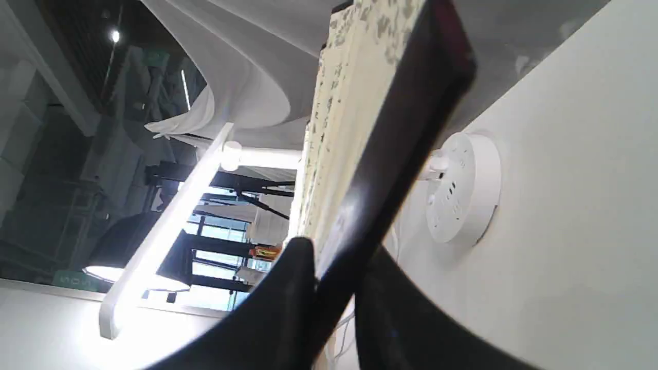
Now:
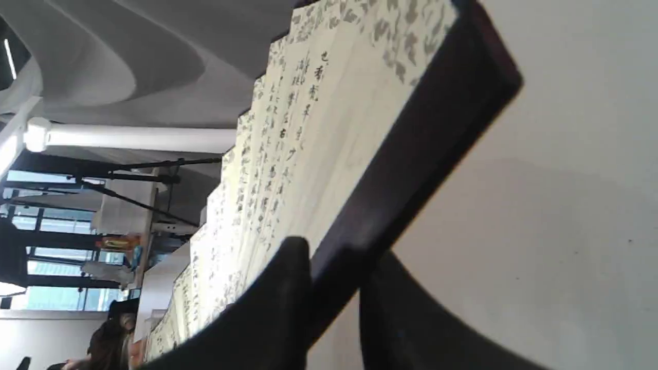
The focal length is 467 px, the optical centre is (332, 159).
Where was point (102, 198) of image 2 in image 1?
[256, 210]
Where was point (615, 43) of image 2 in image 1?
out of view
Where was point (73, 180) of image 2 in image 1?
[234, 193]
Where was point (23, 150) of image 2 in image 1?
[219, 169]
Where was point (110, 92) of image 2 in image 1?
[267, 115]
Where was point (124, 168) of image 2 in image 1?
[276, 184]
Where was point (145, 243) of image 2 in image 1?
hidden
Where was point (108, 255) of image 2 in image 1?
[254, 262]
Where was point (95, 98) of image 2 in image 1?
[255, 120]
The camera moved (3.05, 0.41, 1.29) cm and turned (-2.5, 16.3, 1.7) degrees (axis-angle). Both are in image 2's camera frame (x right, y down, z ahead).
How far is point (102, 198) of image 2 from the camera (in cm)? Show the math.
In image 1: (256, 210)
Lens distortion: small
Corrected for the turn = (256, 210) rotated by (2.5, -16.3, -1.7) degrees = (111, 198)
Disparity in x = 111 - 102 = 9 px, too small to triangulate
Estimated depth ~ 265.9 cm
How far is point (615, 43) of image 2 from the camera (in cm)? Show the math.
In image 1: out of view, so can't triangulate
Estimated depth ~ 24.4 cm
